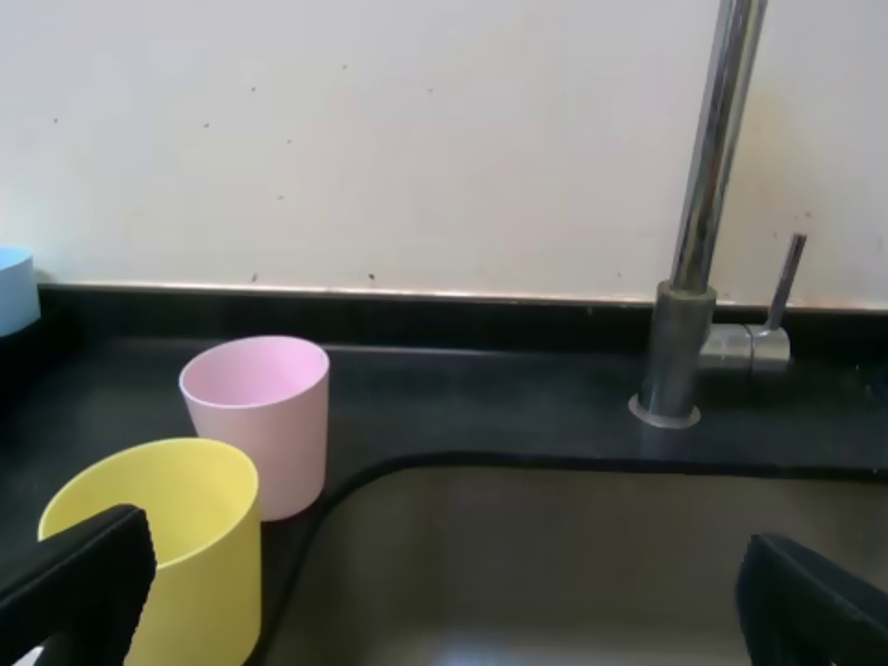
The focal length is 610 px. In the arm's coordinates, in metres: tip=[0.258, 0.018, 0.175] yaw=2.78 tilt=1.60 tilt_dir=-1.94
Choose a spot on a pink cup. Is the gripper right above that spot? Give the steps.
Pink cup: at (258, 420)
Going straight down, the gripper lands: below the image
Offset right in the image ~ -0.096 m
Offset up in the image ~ 0.169 m
Image right, in the arm's axes = (cos(yaw), sin(yaw)) = (cos(2.78), sin(2.78)) = (-0.935, 0.354)
Image up, in the arm's axes = (-sin(yaw), cos(yaw)) = (-0.354, -0.935)
Move = offset right * image right + offset up * image up = -0.096 * (-0.935, 0.354) + 0.169 * (-0.354, -0.935) = (0.030, -0.192) m
New position = tip + move = (0.258, 0.018) + (0.030, -0.192) = (0.288, -0.174) m
Distance to move = sqrt(0.030**2 + (-0.192)**2) = 0.194 m
Lined up (within 0.02 m)? 0.194 >= 0.02, so no
